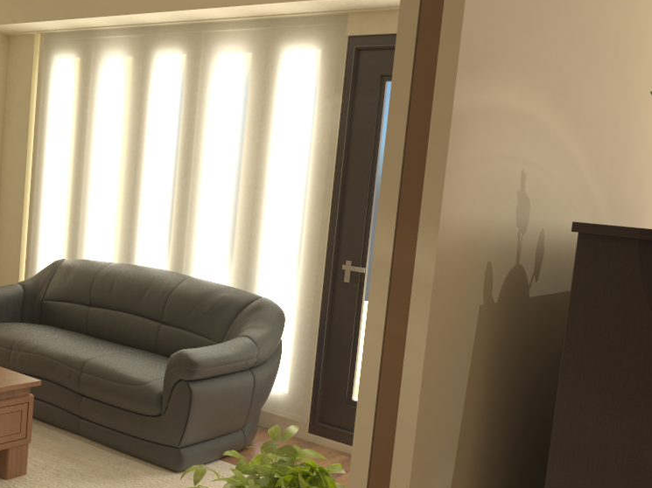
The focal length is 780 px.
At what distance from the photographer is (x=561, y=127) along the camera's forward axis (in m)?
1.67

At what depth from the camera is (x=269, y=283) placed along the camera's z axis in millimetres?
4918

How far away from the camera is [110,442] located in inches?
166

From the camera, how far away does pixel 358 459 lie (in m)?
1.29

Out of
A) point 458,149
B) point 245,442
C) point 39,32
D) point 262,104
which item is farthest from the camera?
point 39,32

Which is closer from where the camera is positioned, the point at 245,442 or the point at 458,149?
the point at 458,149

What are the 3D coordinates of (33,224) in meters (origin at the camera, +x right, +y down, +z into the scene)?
(-2.37, -0.16, 6.18)

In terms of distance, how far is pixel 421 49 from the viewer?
48.4 inches

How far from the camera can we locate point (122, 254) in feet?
18.5

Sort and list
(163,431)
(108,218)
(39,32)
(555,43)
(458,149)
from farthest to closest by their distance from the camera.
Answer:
(39,32) > (108,218) > (163,431) > (555,43) > (458,149)

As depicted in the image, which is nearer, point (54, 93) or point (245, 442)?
point (245, 442)

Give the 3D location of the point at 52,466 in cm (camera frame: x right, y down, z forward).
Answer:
(-140, 114, 387)

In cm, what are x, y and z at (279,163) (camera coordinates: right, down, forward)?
(-29, -50, 488)

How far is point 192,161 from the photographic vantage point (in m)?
5.27

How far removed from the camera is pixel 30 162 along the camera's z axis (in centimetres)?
629

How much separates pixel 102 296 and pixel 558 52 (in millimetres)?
4107

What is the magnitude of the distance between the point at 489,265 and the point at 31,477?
10.1 ft

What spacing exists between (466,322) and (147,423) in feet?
10.1

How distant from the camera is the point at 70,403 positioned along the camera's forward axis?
4.40 m

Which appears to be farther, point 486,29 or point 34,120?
point 34,120

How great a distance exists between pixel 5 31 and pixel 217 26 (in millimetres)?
2203

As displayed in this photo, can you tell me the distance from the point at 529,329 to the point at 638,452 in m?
0.42

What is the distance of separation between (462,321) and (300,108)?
3611 millimetres
